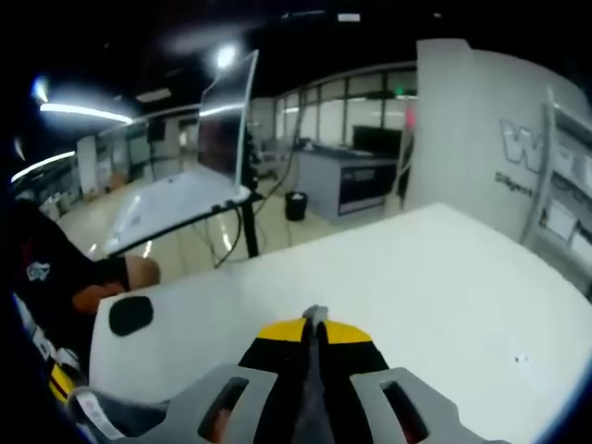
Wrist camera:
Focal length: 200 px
(1) Compute the depth of point [390, 176] in camera coordinates. Report lengths in meters.
Solution: about 2.327 m
(2) What depth would a depth sensor at the camera report for point [272, 229]? Report lengths in meters.
Solution: about 2.210 m
(3) Identify whichever of point [450, 127] and point [424, 329] lies farther from the camera.
Solution: point [450, 127]
(4) From the camera, how far is point [206, 114]? Report lengths in meters.
Solution: about 0.437 m
(5) Give me the depth of point [452, 274]. Report lengths in meters.
Solution: about 0.328 m
(6) the depth at point [210, 106]? Report lengths in meters.
Solution: about 0.410 m
